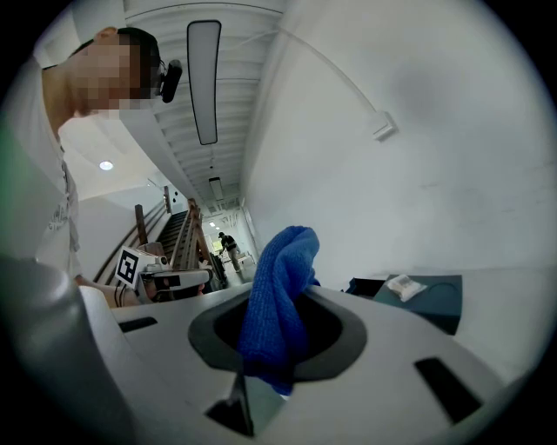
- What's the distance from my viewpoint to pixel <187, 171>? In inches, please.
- About 80 inches.
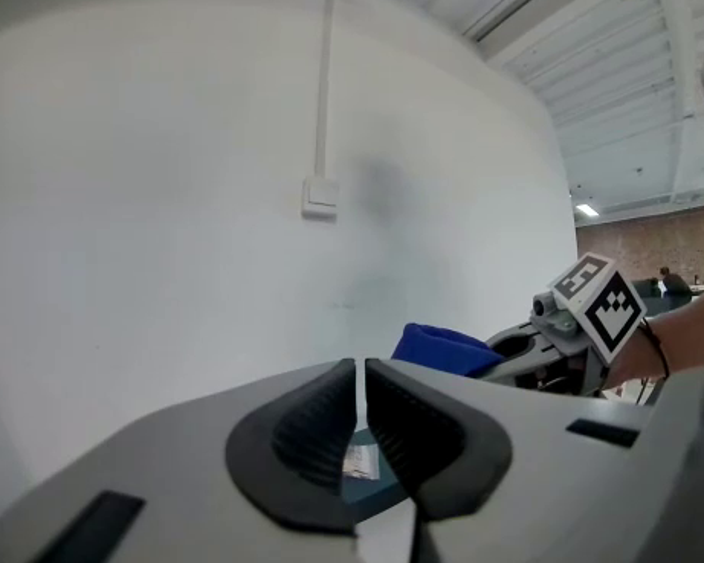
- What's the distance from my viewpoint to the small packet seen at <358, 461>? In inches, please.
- About 13 inches.
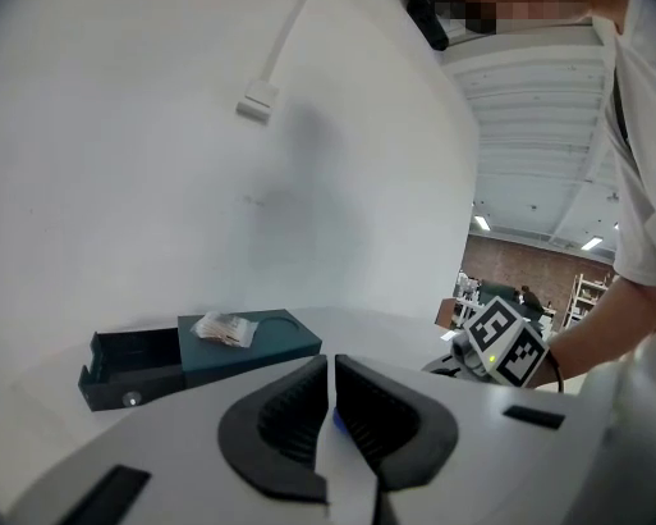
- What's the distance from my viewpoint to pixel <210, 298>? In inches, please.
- About 18 inches.
